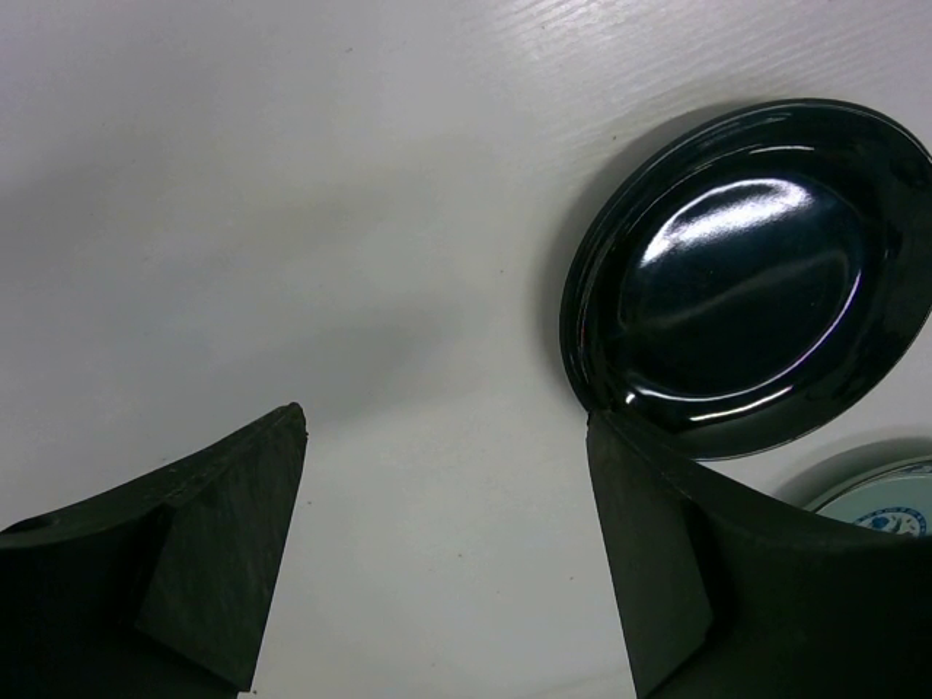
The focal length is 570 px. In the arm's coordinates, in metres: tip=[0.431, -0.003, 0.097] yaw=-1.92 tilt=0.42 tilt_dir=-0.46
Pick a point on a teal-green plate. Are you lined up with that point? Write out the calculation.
Teal-green plate: pixel (881, 503)
Going straight down, the gripper lands at: (442, 302)
Offset right in the picture ≈ 0.229 m
Offset up in the picture ≈ -0.124 m
Picture right, in the arm's axes = (cos(yaw), sin(yaw)) = (cos(-1.92), sin(-1.92)) = (-0.342, -0.940)
Picture up, in the arm's axes = (-sin(yaw), cos(yaw)) = (0.940, -0.342)
Move = offset right * picture right + offset up * picture up = 0.229 * (-0.342, -0.940) + (-0.124) * (0.940, -0.342) = (-0.195, -0.173) m
New position = tip + move = (0.431, -0.003) + (-0.195, -0.173) = (0.236, -0.176) m
Length of the move = sqrt((-0.195)^2 + (-0.173)^2) = 0.261 m
Lined up (within 0.02 m)? 0.261 >= 0.02, so no
